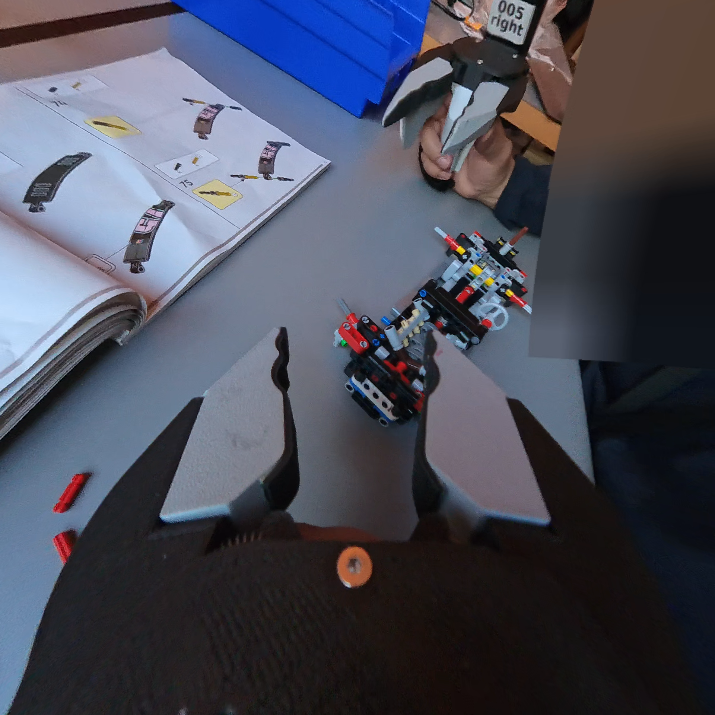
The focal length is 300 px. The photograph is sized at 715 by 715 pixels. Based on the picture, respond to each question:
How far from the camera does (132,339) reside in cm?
17.2

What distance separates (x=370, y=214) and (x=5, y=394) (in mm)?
294

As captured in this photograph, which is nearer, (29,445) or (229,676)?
(229,676)

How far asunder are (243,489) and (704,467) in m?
0.307

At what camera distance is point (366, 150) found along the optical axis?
0.367 metres

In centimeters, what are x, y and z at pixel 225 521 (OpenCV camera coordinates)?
(-2.7, 3.4, 6.1)

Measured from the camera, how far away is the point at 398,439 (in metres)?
0.203

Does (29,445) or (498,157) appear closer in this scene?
(29,445)

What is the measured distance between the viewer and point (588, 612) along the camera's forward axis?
48 millimetres

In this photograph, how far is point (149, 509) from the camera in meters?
0.062

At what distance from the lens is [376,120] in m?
0.413

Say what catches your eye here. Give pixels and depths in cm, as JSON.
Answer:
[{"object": "grey table", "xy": [310, 251], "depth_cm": 25.5}, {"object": "part-built brick car chassis", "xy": [432, 321], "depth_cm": 21.6}, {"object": "open instruction booklet", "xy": [134, 174], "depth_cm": 22.0}]

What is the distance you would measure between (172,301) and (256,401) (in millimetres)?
140

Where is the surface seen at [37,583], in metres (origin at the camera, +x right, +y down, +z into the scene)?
(-0.126, 0.089, 0.118)

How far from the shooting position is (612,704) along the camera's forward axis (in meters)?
0.037

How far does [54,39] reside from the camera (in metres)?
0.263

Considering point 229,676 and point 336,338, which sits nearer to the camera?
point 229,676

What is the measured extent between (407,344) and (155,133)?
0.887ft
